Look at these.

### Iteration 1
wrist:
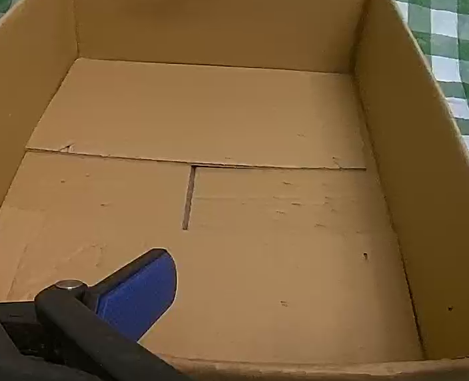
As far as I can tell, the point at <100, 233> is 313 mm from the camera.
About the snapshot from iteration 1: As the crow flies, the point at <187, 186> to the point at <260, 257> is 77 mm.

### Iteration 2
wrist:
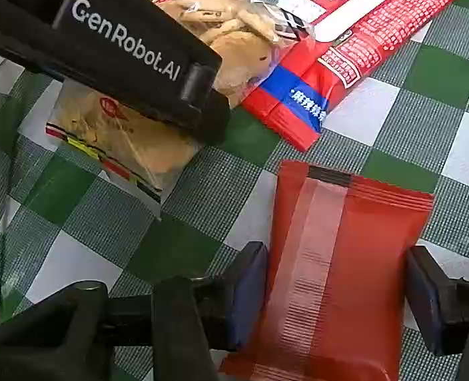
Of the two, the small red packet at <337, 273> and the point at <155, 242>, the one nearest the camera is the small red packet at <337, 273>.
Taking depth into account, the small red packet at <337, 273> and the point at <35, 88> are 176 mm apart.
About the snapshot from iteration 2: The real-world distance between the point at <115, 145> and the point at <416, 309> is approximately 107 mm.
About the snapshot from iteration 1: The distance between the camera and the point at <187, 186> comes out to 343 mm.

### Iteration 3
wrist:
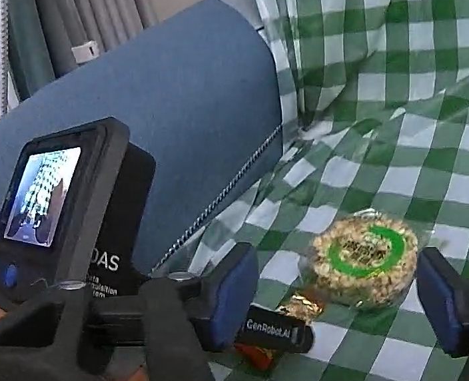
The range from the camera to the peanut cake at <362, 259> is 350 mm.
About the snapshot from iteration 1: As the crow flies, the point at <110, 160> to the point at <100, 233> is 68 mm.
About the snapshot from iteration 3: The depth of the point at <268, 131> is 525 mm.
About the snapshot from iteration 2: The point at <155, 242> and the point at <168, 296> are 95 mm apart.
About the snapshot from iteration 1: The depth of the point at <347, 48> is 427 mm.
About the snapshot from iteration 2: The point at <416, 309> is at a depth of 113 mm.
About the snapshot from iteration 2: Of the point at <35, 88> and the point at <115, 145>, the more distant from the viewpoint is the point at <35, 88>.
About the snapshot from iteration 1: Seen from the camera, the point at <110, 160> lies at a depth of 360 mm.
